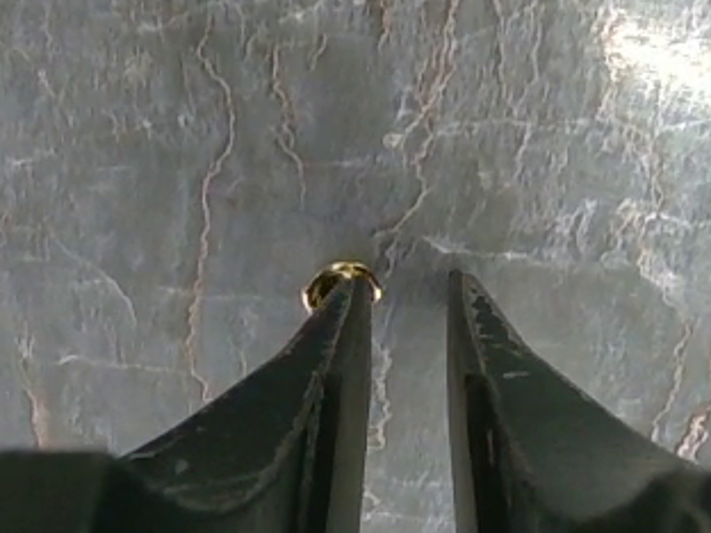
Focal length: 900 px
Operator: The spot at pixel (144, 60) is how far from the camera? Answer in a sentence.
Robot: Looking through the camera, the spot at pixel (144, 60) is about 5.5 in away.
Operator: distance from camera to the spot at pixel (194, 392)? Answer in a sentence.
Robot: Looking through the camera, the spot at pixel (194, 392) is about 6.8 in away.
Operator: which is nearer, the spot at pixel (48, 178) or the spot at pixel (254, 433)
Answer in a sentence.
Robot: In this photo, of the spot at pixel (48, 178) and the spot at pixel (254, 433), the one closer to the camera is the spot at pixel (254, 433).
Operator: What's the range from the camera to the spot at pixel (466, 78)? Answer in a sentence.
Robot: The photo places the spot at pixel (466, 78) at a depth of 5.3 in.
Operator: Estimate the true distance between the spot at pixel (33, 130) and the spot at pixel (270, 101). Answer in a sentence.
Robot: The direct distance between the spot at pixel (33, 130) and the spot at pixel (270, 101) works out to 1.6 in.
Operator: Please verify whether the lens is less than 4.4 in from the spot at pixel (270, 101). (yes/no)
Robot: no
